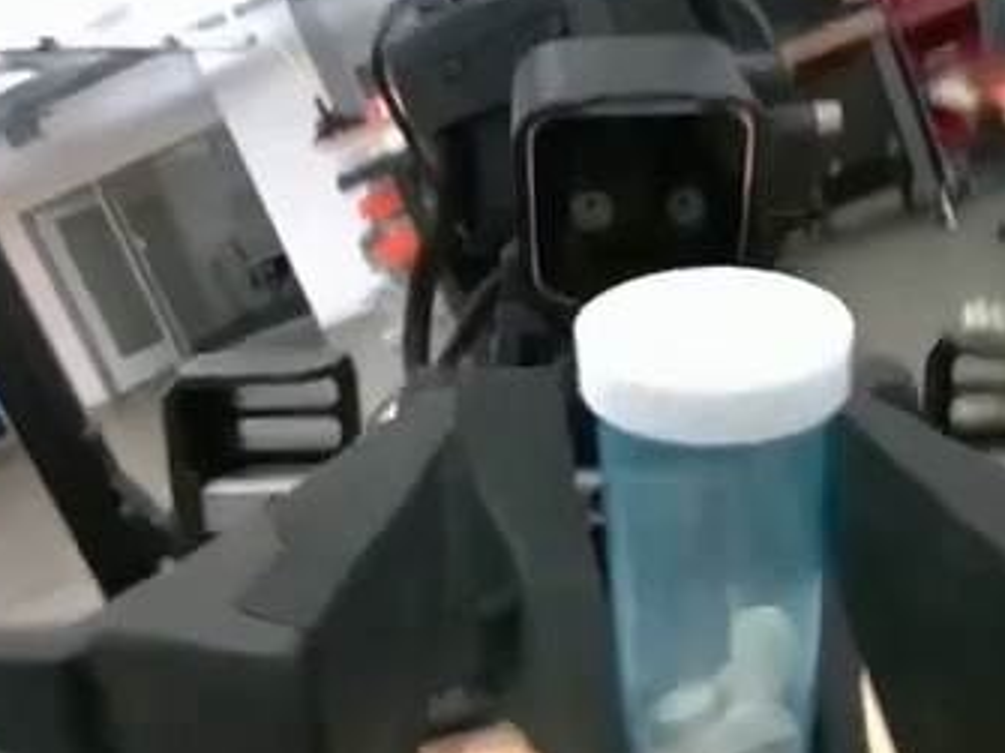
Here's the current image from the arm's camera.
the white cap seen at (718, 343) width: 25 millimeters
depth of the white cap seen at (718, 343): 91 millimeters
